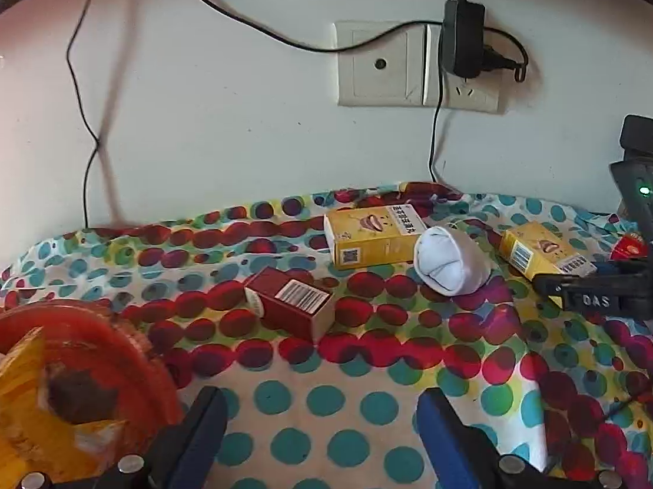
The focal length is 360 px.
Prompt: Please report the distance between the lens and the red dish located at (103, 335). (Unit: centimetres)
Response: Around 24.0 centimetres.

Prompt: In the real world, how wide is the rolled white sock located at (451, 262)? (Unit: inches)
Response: Something like 2.5 inches.

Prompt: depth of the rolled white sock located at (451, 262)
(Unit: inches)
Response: Close to 10.6 inches.

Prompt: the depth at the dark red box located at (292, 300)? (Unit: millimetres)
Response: Roughly 251 millimetres.

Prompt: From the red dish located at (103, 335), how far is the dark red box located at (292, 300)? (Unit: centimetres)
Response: I'd say 14.9 centimetres.

